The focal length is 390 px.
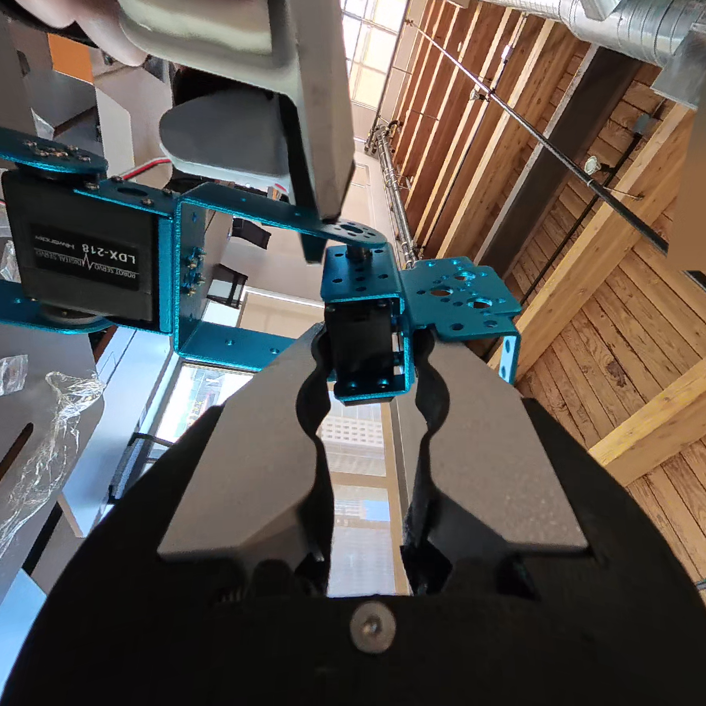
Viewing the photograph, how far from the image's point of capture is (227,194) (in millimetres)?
132

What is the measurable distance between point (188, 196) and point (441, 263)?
0.09 meters

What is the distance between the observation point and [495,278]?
133mm

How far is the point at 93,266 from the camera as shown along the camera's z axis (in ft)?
0.42

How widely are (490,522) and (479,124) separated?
5.38 metres

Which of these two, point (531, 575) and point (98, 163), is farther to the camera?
point (98, 163)

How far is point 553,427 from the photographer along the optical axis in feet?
0.27

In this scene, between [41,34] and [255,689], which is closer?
[255,689]

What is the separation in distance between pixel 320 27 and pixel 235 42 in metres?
0.02

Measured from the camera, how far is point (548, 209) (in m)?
3.39

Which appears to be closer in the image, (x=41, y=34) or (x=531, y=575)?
(x=531, y=575)

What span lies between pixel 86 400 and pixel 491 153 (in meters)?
4.47

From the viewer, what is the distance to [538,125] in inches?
151.63

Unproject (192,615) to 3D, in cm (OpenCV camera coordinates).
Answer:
(-2.2, 3.7, 5.6)

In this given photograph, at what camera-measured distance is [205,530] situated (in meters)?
0.07

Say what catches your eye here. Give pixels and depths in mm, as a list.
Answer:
- perforated plate (460, 297): 126 mm
- larger black servo (83, 256): 126 mm

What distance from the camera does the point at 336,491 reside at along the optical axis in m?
3.93

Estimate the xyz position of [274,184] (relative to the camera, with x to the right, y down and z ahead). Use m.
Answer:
(-0.029, -0.065, 0.153)
